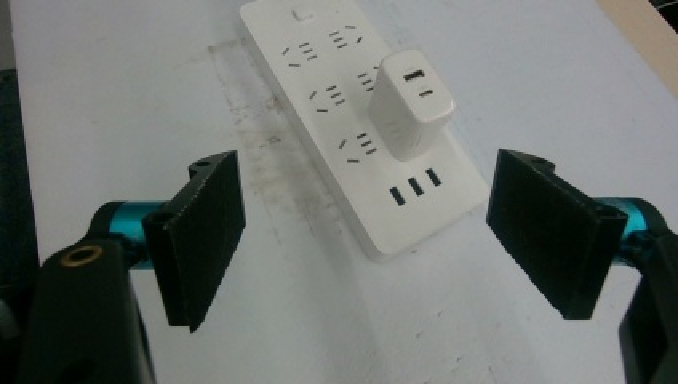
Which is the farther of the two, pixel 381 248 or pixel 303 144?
pixel 303 144

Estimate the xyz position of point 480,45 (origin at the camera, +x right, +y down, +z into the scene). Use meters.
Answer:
(0.125, -0.129, 0.302)

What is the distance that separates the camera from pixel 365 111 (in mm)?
235

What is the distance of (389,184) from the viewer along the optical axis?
0.716 feet

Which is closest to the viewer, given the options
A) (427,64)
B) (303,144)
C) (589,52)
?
(427,64)

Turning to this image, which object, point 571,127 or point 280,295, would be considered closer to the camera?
point 280,295

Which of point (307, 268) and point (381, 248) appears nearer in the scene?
point (381, 248)

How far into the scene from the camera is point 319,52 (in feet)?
0.815

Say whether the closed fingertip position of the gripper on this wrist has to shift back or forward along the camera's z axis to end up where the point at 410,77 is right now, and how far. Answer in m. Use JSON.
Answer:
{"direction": "forward", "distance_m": 0.077}

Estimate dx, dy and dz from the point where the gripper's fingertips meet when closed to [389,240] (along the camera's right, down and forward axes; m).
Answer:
(0.022, 0.020, 0.094)

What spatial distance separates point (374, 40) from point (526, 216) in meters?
0.200

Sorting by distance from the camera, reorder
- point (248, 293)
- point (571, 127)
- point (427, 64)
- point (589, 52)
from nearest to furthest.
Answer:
point (427, 64), point (248, 293), point (571, 127), point (589, 52)

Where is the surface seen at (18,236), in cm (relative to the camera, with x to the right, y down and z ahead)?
(-20.6, 2.8, 22.2)

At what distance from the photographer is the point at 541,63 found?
11.82 inches

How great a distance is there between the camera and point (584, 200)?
0.262 ft

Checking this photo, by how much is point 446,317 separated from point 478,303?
0.024 metres

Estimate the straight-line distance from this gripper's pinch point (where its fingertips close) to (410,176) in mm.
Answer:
116

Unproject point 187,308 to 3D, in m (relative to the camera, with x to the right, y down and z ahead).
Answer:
(-0.034, 0.026, 0.078)

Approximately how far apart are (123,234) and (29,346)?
3.3cm

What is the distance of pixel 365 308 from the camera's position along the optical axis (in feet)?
0.723

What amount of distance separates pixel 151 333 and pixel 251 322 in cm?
5.9

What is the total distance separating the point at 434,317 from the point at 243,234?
0.442 feet

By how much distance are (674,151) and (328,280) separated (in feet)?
0.973

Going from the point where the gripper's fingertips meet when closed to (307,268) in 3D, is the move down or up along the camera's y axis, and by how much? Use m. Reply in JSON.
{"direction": "down", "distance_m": 0.041}

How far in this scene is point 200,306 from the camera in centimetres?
8.3

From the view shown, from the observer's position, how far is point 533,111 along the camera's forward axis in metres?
0.283

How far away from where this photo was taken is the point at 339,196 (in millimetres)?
226
